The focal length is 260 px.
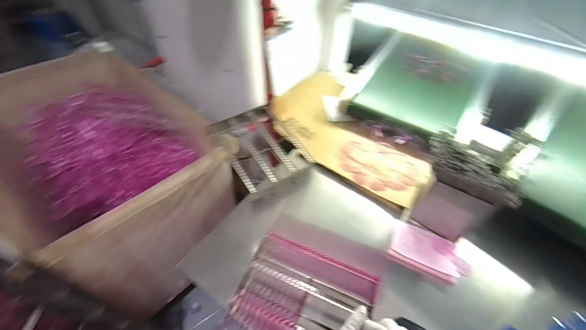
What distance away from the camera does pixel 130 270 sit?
2.989 feet

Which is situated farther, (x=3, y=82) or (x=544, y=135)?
(x=3, y=82)

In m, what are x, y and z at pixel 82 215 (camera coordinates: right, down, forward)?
(-0.825, 0.198, 1.012)

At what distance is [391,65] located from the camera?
4.154 feet

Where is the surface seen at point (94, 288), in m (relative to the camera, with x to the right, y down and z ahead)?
(-0.621, 0.386, 0.809)

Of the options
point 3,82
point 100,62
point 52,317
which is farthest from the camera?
point 100,62

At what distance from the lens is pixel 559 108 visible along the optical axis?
2.665 feet

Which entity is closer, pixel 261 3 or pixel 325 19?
pixel 261 3

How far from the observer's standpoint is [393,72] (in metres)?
1.276

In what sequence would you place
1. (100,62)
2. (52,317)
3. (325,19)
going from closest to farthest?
(52,317)
(325,19)
(100,62)

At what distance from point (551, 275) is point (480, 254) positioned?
239mm

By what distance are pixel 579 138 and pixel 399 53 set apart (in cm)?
72.0

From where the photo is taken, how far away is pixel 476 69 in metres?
1.013

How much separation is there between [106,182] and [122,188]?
55 mm

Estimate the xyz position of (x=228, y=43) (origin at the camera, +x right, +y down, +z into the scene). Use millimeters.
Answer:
(-228, -433, 920)

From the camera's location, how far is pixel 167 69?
1267 mm

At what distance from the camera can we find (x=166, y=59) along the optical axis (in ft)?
4.065

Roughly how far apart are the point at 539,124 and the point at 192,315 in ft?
5.481

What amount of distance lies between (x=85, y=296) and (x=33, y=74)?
1.353m

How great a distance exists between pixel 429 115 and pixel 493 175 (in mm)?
744

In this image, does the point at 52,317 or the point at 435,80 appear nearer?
the point at 52,317

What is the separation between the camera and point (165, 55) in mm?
1233

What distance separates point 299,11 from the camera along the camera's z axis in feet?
3.590
